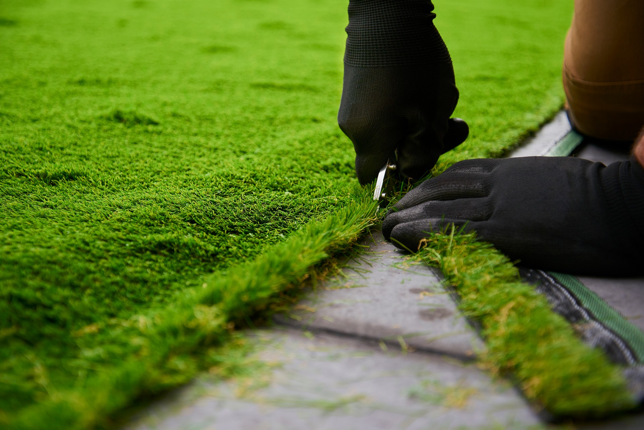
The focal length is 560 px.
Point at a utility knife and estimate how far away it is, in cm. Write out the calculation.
Location: (385, 183)
Edge pixels: (378, 208), (393, 158)
Size in the image = sqrt((393 - 378)**2 + (208 - 158)**2) = 52 px
Real size ~ 6.0 cm
Depth = focal length * real size / size in the image = 560 * 6.0 / 52 = 64.6 cm
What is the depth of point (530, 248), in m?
0.506
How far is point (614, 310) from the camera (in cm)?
46.0
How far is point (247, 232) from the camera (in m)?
0.571
